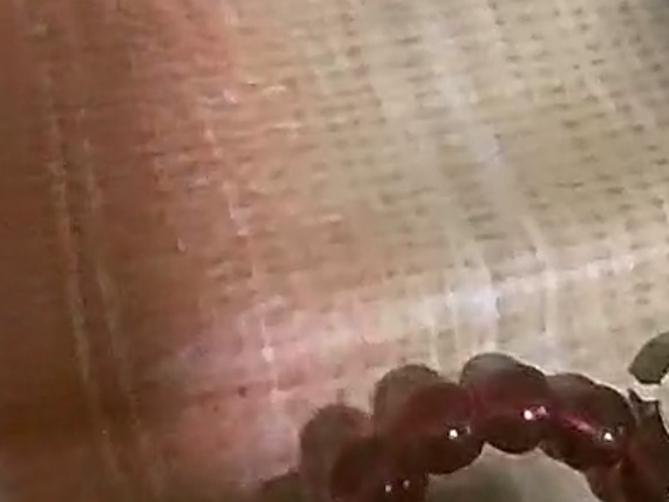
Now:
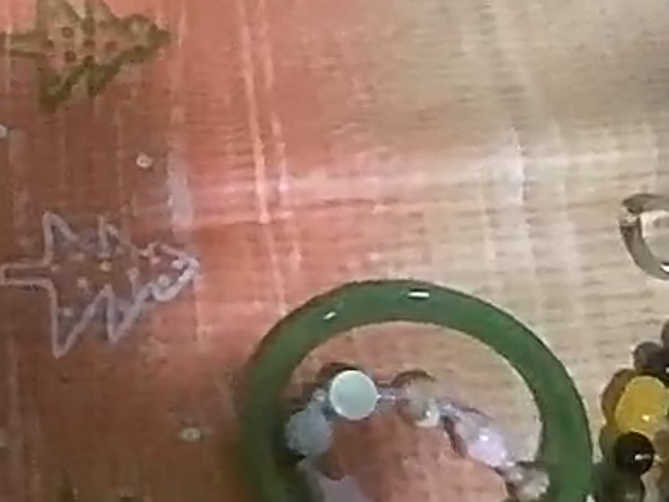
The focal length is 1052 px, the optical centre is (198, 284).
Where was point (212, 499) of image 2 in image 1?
out of view
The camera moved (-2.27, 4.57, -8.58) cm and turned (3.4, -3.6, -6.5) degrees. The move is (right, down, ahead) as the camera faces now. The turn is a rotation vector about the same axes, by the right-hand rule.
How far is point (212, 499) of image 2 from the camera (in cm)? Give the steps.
In image 1: out of view, so can't triangulate
Estimated depth ≈ 20.8 cm
